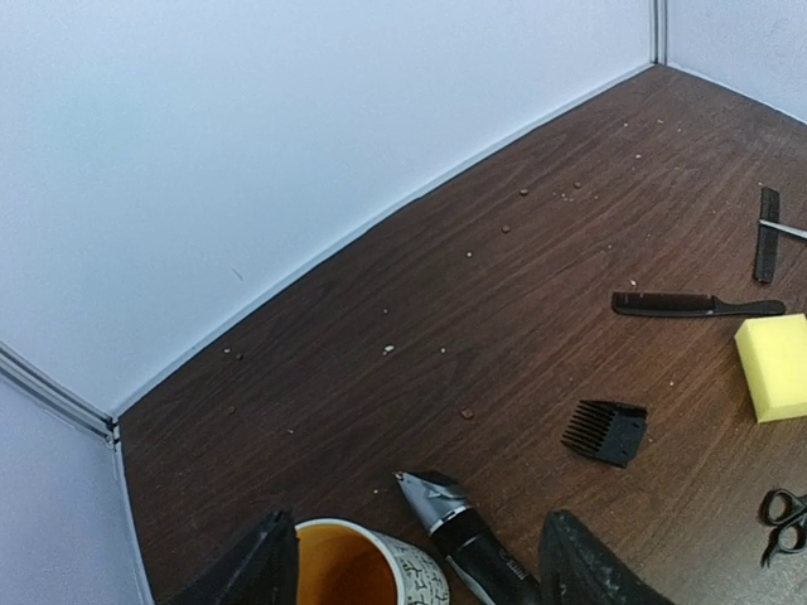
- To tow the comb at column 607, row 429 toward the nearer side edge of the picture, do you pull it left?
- No.
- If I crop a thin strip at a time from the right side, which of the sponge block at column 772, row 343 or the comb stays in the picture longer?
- The comb.
